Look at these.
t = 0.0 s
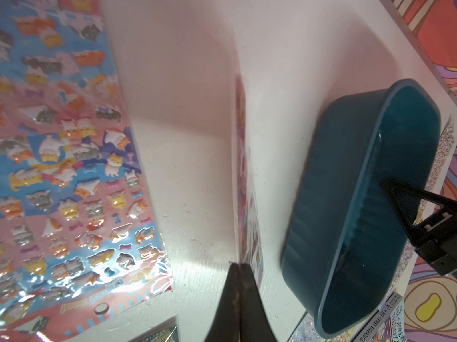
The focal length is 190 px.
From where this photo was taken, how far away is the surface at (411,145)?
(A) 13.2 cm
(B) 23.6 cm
(B)
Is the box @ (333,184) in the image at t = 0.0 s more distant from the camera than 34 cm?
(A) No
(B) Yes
(A)
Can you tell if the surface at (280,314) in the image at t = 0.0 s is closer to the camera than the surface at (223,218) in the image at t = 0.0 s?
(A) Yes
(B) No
(B)
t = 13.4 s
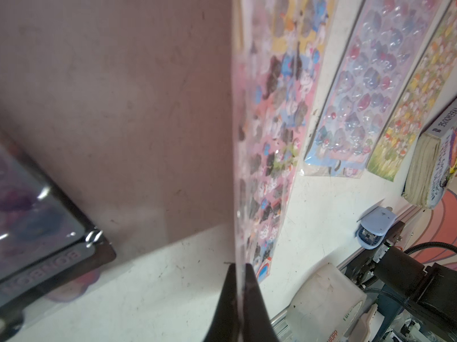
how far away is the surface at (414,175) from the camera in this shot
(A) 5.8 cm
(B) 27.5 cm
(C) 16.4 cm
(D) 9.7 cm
(B)
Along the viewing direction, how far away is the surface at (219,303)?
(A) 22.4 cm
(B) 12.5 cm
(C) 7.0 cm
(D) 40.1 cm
(C)
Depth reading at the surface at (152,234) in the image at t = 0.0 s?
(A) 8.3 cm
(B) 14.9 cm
(B)
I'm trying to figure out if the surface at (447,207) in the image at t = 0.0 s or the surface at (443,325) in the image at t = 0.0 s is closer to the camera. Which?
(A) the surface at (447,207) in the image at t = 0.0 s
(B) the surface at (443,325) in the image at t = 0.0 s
(A)
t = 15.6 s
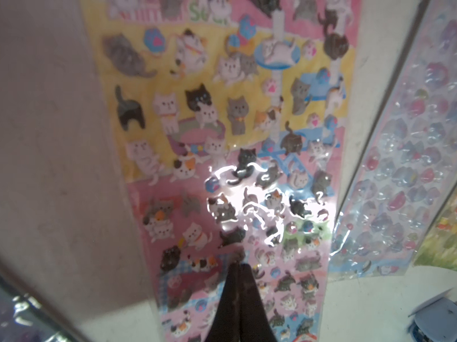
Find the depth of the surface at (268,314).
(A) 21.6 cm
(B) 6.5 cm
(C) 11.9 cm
(C)
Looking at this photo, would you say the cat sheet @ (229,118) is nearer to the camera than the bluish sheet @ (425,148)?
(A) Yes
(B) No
(A)
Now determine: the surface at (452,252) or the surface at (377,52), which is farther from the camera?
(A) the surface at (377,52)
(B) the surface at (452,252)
(B)
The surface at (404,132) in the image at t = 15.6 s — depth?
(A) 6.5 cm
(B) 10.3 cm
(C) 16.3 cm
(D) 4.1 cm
(B)
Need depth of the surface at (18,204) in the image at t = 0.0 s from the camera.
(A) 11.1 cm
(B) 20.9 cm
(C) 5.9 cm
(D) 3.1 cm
(A)
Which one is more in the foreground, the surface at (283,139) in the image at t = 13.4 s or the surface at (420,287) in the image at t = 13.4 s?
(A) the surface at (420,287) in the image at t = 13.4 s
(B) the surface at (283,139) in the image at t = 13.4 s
(B)
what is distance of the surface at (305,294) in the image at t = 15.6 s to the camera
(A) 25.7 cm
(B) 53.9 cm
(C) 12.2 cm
(C)
